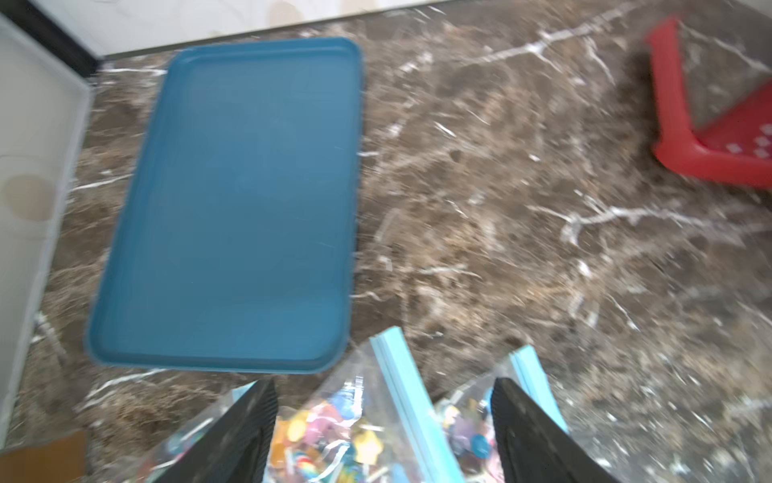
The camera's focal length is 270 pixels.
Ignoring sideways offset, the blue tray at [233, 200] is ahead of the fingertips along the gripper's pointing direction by 9.3 inches.
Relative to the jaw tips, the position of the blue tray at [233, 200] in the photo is higher.
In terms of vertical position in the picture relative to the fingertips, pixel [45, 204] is further up.
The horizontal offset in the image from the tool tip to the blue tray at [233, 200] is 6.7 inches to the left.
